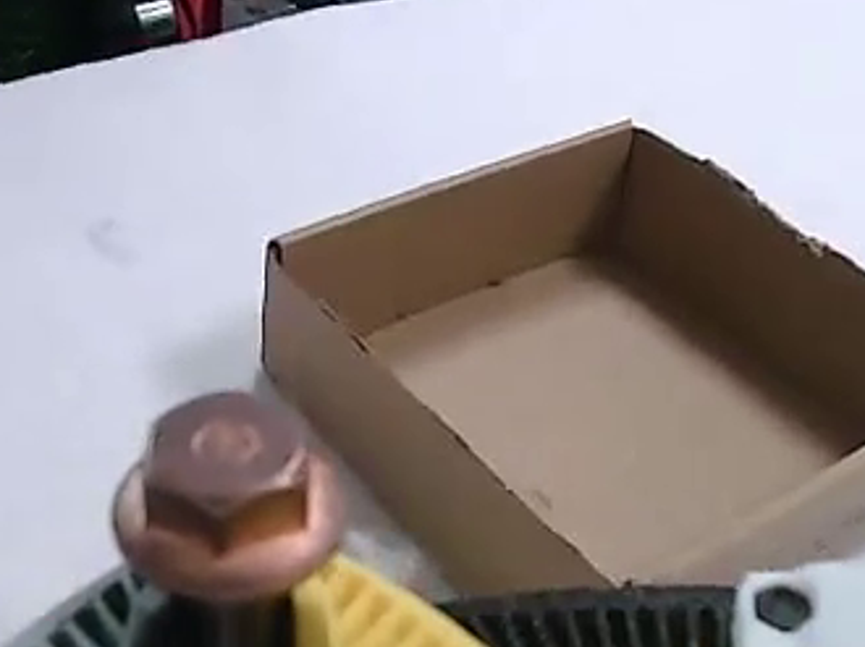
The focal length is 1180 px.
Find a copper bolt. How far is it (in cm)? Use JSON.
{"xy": [229, 512], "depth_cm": 10.2}
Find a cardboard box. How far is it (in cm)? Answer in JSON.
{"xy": [577, 360], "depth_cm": 37.3}
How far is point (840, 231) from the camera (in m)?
0.438
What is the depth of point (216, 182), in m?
0.438
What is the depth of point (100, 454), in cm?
33.5
